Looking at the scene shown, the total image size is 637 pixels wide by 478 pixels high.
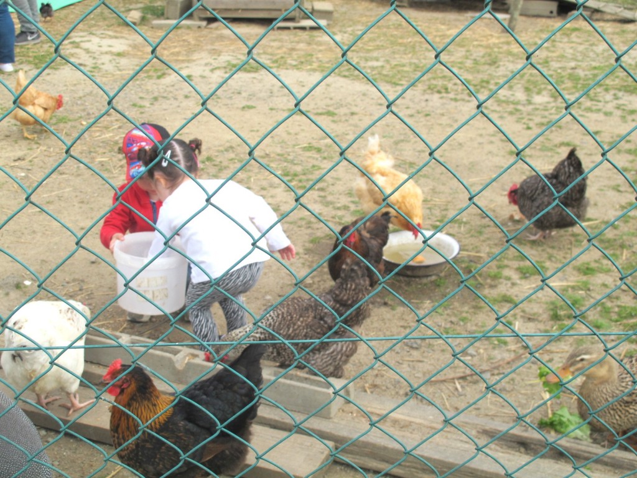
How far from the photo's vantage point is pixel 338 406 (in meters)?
2.87

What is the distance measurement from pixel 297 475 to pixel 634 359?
5.08 ft

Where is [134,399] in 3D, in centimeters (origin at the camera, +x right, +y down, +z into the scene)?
(-72, 62, 255)

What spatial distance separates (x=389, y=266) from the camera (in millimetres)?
4297

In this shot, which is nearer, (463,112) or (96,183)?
(96,183)

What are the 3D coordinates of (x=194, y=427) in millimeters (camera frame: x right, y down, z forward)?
(-478, 727, 2521)

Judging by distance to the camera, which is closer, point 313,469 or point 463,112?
point 313,469

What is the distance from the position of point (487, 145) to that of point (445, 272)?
227cm

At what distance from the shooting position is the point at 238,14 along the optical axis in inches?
406

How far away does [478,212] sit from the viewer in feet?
17.4

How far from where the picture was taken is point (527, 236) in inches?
196

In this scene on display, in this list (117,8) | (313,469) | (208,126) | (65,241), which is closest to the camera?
(313,469)

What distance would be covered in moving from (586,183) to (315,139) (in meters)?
2.59

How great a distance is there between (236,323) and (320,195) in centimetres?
200

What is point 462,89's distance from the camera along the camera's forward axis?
7.75 m

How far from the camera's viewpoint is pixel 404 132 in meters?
6.57

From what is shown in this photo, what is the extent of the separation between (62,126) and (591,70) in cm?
637

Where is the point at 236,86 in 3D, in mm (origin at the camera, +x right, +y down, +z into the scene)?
(-957, -1766, 7605)

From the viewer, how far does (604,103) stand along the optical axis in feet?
24.1

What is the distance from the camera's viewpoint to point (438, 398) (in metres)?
3.27

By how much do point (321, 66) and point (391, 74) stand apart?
945 mm

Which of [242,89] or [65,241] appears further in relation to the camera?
[242,89]

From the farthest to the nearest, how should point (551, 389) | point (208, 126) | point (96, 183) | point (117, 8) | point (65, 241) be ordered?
point (117, 8) → point (208, 126) → point (96, 183) → point (65, 241) → point (551, 389)
